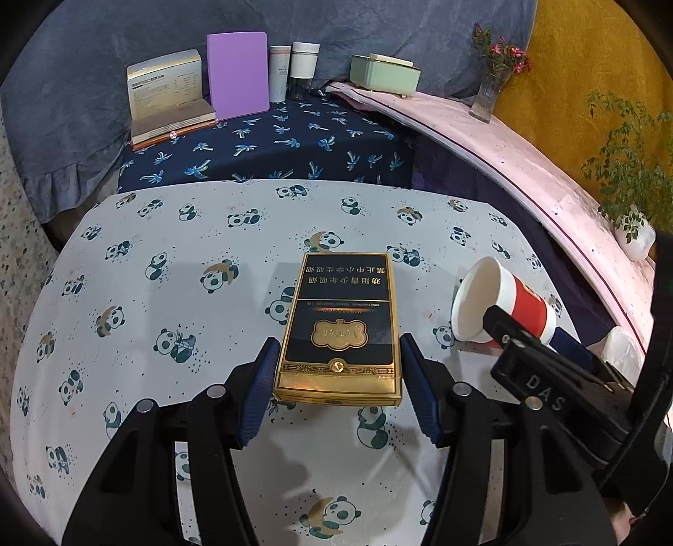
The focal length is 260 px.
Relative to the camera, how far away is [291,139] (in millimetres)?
469

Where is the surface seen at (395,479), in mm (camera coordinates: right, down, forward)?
(37, 134, 125)

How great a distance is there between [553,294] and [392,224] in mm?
247

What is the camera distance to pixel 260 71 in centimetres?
49.2

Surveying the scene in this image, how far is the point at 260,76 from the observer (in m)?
0.500

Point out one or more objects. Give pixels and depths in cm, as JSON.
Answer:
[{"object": "black-and-gold cigarette box", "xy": [340, 327], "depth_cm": 12.1}]

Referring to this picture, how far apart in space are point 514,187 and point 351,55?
672mm

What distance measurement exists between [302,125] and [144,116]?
0.426 m

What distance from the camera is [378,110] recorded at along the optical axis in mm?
584

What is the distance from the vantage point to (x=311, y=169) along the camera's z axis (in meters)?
0.507

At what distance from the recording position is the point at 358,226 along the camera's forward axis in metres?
0.269

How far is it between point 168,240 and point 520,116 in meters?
1.276

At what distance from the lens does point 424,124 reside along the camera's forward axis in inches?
19.84

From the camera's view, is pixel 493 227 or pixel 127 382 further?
pixel 493 227

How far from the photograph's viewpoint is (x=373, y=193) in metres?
0.314

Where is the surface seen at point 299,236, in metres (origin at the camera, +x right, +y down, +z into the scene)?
(-0.037, -0.036, 0.249)

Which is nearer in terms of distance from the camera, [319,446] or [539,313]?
[319,446]

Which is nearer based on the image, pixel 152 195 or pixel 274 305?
pixel 274 305
